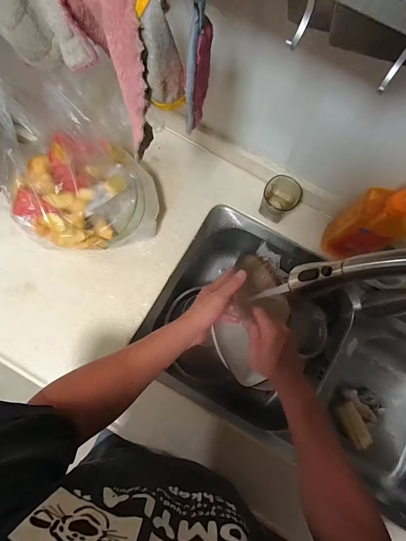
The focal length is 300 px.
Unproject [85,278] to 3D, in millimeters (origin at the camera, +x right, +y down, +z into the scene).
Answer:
(-245, 18, 641)

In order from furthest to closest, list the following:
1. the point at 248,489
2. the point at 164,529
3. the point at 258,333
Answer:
the point at 248,489
the point at 258,333
the point at 164,529

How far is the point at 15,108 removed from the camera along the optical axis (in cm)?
52.4

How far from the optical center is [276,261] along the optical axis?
63.9 centimetres

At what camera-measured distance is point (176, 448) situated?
22.48 inches

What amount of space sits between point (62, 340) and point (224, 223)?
424 millimetres

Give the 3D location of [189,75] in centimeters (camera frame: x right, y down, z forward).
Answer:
(-1.3, -19.4, 31.3)

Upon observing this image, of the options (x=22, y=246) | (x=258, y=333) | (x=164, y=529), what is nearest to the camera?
(x=164, y=529)

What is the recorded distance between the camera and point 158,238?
65.9 centimetres

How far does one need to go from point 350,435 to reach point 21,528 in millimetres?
745

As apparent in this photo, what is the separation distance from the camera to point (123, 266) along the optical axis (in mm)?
647

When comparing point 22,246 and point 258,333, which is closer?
point 258,333

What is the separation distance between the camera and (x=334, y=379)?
2.116 feet

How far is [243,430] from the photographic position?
62.0 cm

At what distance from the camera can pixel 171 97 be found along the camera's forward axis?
1.144ft

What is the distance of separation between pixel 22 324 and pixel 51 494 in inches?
17.12

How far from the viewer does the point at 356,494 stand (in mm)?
362

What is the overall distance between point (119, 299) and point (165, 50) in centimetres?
45.0

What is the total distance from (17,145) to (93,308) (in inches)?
12.60

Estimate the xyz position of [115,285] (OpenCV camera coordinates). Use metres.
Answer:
(-0.183, 0.033, 0.641)

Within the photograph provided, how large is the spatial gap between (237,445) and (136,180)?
1.823ft
